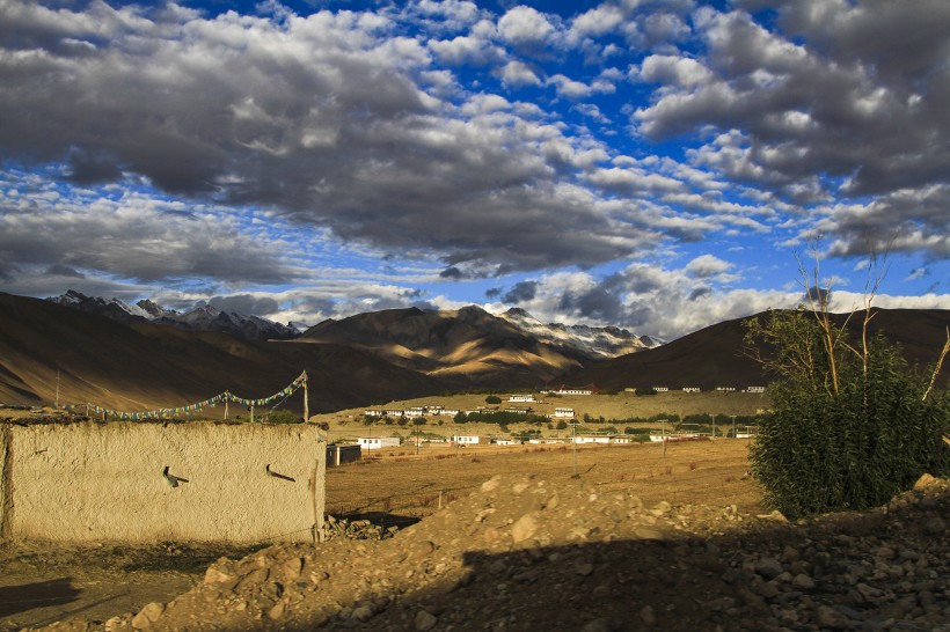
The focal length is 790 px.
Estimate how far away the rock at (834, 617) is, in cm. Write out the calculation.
Opposite edges: (816, 615), (848, 622)
True span: about 30.8 cm
Span in the image = sqrt((848 - 816)^2 + (622 - 615)^2) = 33 px
Depth = focal length * true span / span in the image = 790 * 30.8 / 33 = 737.3 cm
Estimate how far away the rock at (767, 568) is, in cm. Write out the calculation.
Opposite edges: (754, 568), (783, 568)
True span: about 32.1 cm
Span in the image = 783 - 754 = 29 px
Depth = focal length * true span / span in the image = 790 * 32.1 / 29 = 874.4 cm
